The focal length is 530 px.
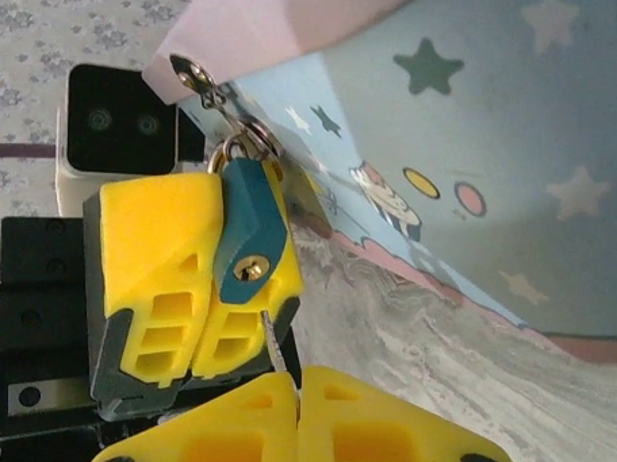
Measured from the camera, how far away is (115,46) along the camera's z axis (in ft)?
2.459

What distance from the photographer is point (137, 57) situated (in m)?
0.760

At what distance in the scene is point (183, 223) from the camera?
0.343 feet

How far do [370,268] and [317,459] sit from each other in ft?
0.791

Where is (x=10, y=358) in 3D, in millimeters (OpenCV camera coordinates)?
(-83, 36, 146)

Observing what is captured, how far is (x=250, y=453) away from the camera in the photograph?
0.074m

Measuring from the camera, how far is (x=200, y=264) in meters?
0.107

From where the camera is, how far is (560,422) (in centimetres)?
17.8

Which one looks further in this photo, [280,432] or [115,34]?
[115,34]

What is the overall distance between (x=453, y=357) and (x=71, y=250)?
15.9 cm

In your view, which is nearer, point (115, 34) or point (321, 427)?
point (321, 427)

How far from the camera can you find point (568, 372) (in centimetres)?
17.6

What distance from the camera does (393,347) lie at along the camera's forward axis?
0.275 metres

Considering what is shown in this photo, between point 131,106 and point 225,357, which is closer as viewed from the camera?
point 225,357

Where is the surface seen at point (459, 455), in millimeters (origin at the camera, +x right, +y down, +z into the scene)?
(18, 27, 66)

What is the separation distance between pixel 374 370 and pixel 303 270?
12.0cm

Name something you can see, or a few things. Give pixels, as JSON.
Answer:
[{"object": "tin", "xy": [533, 146]}, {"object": "padlock", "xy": [249, 237]}]

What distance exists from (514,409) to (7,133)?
0.718m
